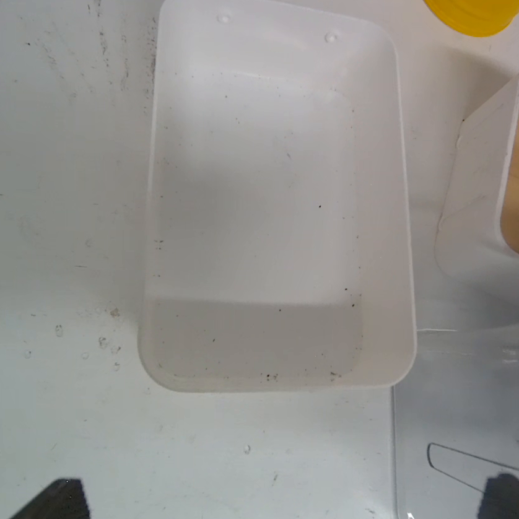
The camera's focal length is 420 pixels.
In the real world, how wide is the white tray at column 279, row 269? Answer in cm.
14.2 centimeters
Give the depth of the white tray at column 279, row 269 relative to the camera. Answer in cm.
24.6 centimeters
